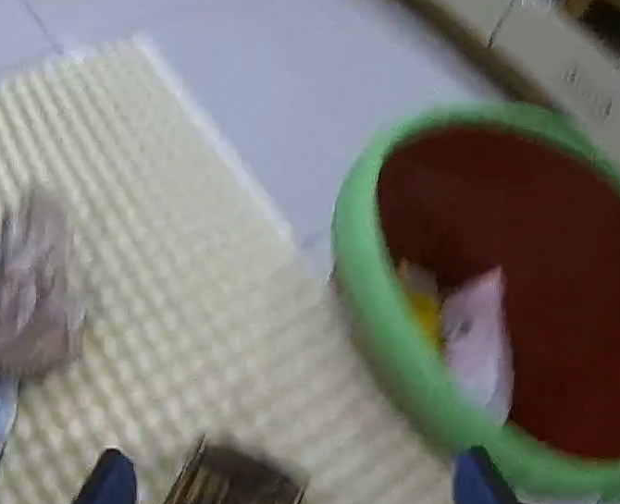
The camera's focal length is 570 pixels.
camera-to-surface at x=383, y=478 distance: 0.22 meters
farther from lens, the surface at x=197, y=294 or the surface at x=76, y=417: the surface at x=197, y=294
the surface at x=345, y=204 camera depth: 0.26 meters
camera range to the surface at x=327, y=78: 1.05 meters
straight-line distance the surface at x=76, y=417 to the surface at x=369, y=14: 1.21 meters
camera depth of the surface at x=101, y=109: 0.30 meters
